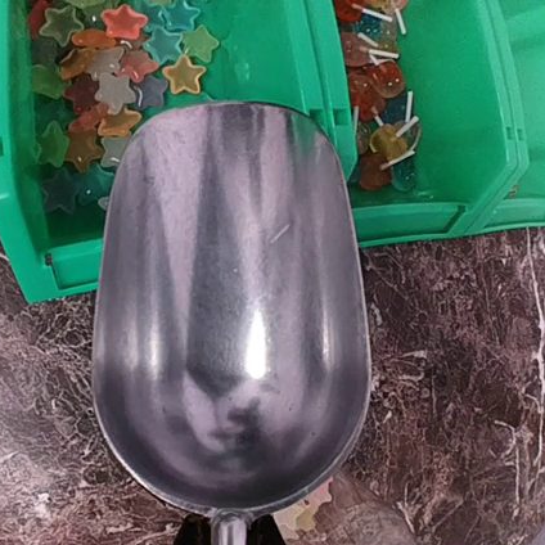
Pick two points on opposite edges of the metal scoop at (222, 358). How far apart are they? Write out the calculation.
True size ≈ 6.2 cm
Endpoints: (93, 358), (369, 358)
Apparent size = 369 − 93 = 276 px
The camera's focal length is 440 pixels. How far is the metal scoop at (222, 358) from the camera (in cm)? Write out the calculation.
Distance from the camera = focal length × true size / apparent size = 440 × 6.2 / 276 = 9.9 cm
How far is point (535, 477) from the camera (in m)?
0.380
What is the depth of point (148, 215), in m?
0.098
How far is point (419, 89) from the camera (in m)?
0.227
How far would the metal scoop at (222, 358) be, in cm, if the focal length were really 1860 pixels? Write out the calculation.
Distance from the camera = focal length × true size / apparent size = 1860 × 6.2 / 276 = 41.8 cm
